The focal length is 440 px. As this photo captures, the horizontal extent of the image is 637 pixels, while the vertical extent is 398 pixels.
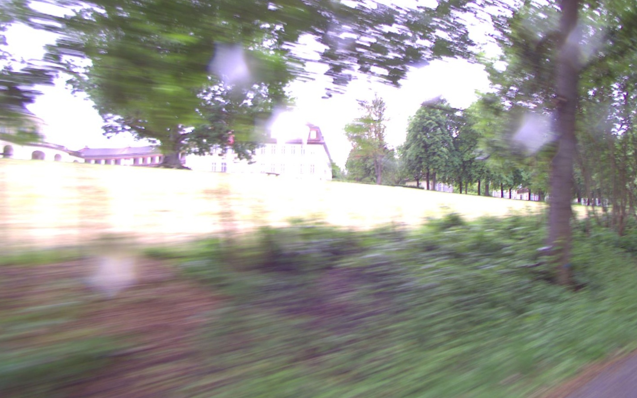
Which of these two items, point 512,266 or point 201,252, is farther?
point 512,266

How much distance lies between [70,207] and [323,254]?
9.55 meters

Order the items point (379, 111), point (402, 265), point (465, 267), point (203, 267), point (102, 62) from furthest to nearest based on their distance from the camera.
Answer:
point (379, 111) > point (402, 265) > point (465, 267) > point (203, 267) > point (102, 62)

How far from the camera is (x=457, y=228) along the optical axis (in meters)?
9.55

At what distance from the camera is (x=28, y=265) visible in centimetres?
532

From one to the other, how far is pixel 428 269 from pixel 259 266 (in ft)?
9.26

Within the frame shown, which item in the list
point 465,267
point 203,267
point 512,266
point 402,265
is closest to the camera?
point 203,267

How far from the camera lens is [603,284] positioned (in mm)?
7708

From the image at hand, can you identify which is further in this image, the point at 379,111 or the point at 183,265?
the point at 379,111

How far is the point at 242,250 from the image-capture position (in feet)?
23.6

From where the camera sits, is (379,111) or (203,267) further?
(379,111)

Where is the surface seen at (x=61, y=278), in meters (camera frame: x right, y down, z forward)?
(-2.76, 0.84, 4.98)

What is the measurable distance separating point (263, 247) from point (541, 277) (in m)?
4.89

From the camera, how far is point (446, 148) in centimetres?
7049

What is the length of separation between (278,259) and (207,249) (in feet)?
4.29

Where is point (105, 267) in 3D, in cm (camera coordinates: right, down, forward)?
(-245, 76, 531)

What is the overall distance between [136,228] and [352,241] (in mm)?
4819

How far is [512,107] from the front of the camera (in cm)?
1180

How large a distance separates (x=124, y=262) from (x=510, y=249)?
6.69 metres

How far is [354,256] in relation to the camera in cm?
708

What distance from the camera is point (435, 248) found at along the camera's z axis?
8.18 meters

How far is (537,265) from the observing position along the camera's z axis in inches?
302

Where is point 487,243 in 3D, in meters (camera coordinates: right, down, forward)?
(3.38, 0.86, 8.65)
